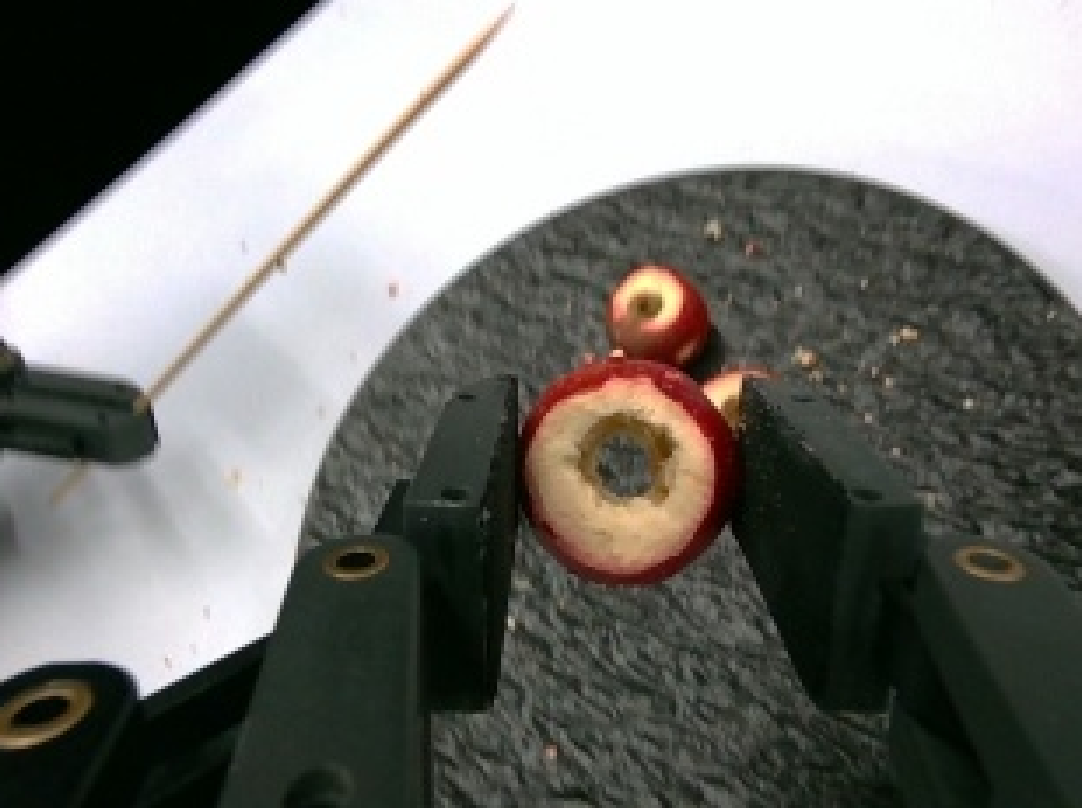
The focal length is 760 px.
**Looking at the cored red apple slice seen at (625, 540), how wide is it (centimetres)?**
approximately 2.5 cm

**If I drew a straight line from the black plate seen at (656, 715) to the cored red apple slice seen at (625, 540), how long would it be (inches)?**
approximately 3.9 in

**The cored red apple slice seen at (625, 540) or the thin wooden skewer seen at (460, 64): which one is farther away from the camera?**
the thin wooden skewer

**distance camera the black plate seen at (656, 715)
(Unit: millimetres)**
approximately 170 mm

